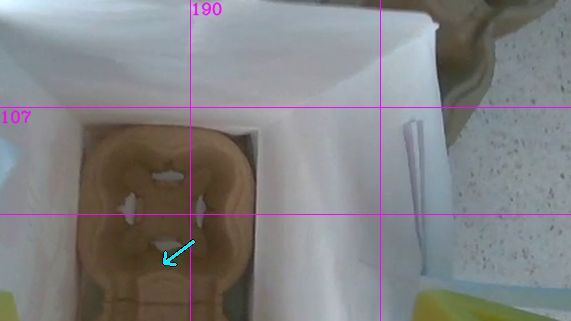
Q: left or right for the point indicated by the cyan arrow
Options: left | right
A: left
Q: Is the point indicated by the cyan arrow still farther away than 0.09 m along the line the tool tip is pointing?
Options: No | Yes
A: Yes
